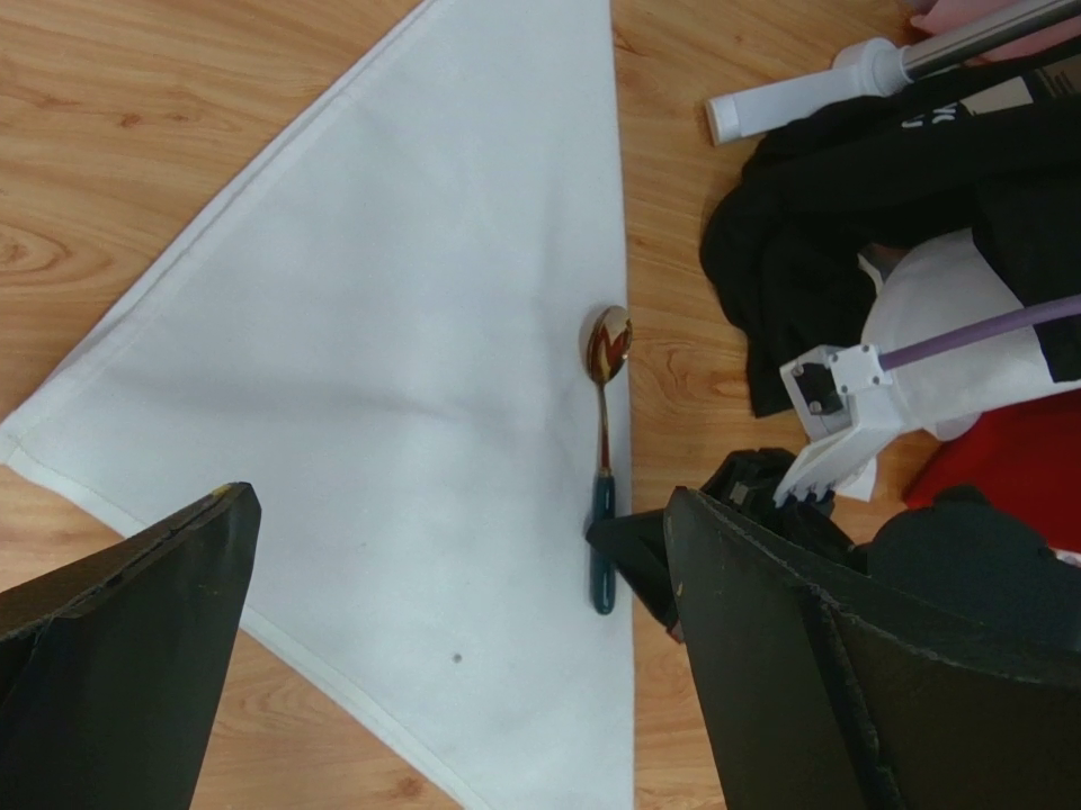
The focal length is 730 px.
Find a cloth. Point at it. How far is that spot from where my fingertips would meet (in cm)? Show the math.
Where the fingertips would meet: pixel (460, 505), depth ≈ 14.9 cm
Cloth: pixel (411, 338), depth ≈ 39.3 cm
Ahead = object depth - fingertip depth = 39.3 - 14.9 = 24.4 cm
Right of the fingertips ≈ -2.7 cm
Down from the fingertips ≈ -5.9 cm
Straight-line distance = √(ahead² + right² + down²) = √(24.4² + (-2.7)² + (-5.9)²) = 25.2 cm
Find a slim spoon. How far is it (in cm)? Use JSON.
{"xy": [602, 456], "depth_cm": 45.2}
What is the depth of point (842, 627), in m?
0.081
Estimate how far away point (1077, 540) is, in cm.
49.6
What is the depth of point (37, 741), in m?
0.073
